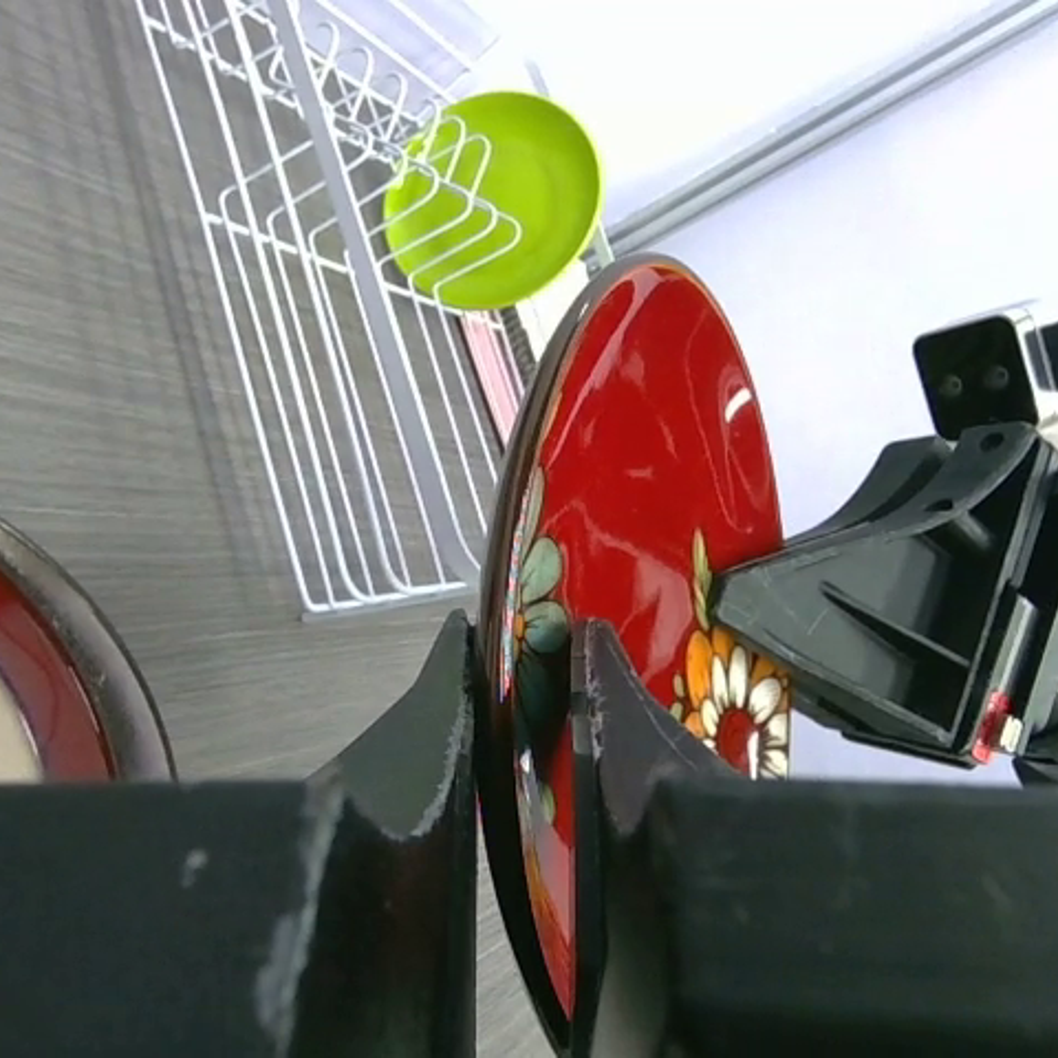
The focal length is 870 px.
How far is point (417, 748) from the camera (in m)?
0.089
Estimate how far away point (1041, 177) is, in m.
0.741
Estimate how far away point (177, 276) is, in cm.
40.4
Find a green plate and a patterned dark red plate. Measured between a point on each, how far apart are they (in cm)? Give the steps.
Green plate: at (541, 181), depth ≈ 55.1 cm
Patterned dark red plate: at (640, 472), depth ≈ 18.9 cm
Gap across the image ≈ 21.3 cm
Depth gap = 55.1 − 18.9 = 36.2 cm
Distance = √(gap across the image² + depth gap²) = √(21.3² + 36.2²) = 42.0 cm
